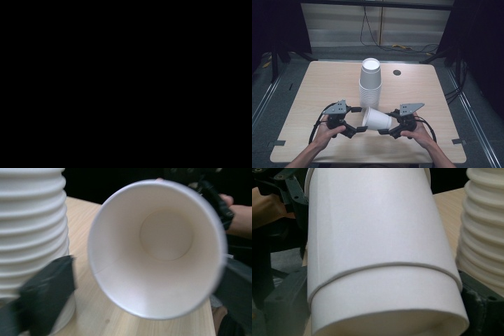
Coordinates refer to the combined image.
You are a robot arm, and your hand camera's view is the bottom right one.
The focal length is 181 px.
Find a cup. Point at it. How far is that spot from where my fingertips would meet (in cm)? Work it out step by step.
Where the fingertips would meet: pixel (373, 279), depth ≈ 11.2 cm
Cup: pixel (378, 257), depth ≈ 5.9 cm
Forward = object depth − fingertip depth = 5.9 − 11.2 = -5.3 cm
Right of the fingertips ≈ -0.2 cm
Down from the fingertips ≈ -1.1 cm
Total distance = √(forward² + right² + down²) = √((-5.3)² + (-0.2)² + (-1.1)²) = 5.4 cm
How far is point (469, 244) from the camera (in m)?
0.147
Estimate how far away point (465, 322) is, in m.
0.068
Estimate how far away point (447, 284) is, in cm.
6.4
